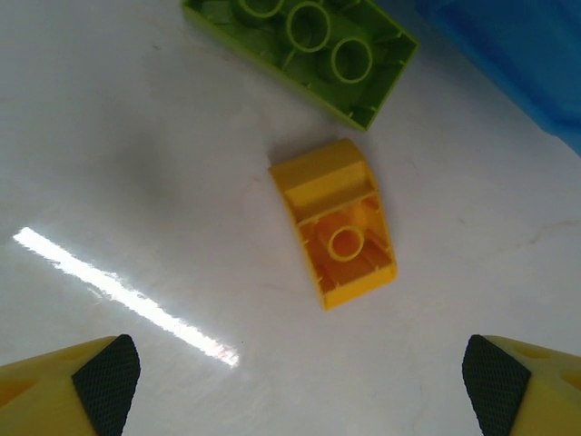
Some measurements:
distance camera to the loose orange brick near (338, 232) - 5 inches.
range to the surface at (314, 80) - 5 inches.
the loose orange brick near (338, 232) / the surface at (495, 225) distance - 4 inches.
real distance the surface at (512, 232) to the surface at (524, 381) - 5 inches.
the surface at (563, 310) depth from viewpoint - 8 inches.
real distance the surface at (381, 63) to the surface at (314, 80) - 1 inch.
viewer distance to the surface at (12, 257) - 5 inches.
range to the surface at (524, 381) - 3 inches.
